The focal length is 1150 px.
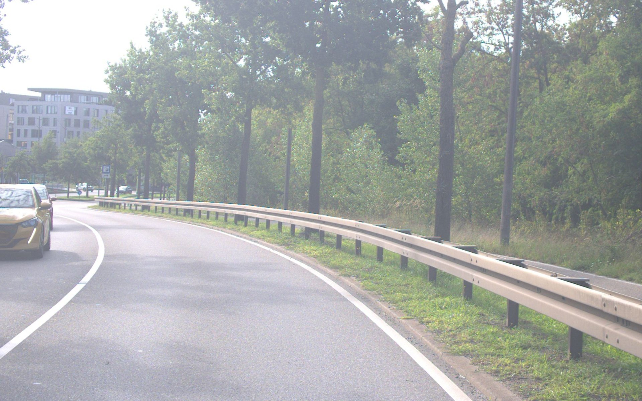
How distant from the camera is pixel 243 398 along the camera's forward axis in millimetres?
8101

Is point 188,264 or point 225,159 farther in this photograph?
point 225,159

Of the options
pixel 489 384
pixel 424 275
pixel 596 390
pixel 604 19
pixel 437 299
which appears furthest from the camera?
pixel 604 19

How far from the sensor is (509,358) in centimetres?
931

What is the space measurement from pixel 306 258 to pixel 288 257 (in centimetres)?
56

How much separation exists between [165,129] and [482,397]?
57.1 m

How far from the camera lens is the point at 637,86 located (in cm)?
3483

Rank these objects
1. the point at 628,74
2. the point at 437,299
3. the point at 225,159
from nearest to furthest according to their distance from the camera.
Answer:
the point at 437,299 < the point at 628,74 < the point at 225,159

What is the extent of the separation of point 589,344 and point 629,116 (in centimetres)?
2597

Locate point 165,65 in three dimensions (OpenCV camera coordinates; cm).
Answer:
(-698, -591, 5205)

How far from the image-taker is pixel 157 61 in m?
52.6

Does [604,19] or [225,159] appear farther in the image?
[225,159]

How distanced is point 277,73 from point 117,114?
120 feet

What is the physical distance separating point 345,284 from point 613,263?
598 cm

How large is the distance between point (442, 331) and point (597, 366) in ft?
7.79

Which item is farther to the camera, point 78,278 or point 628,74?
point 628,74

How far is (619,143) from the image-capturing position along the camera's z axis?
34.4m

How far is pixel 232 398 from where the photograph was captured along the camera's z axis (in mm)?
8017

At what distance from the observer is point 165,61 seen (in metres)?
52.5

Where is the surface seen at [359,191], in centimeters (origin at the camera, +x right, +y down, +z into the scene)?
(178, -19, 4996)

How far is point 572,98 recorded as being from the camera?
36.8 metres

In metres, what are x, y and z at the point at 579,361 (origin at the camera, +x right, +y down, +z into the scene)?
(2.02, 1.27, 8.87)

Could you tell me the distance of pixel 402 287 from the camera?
15.1m
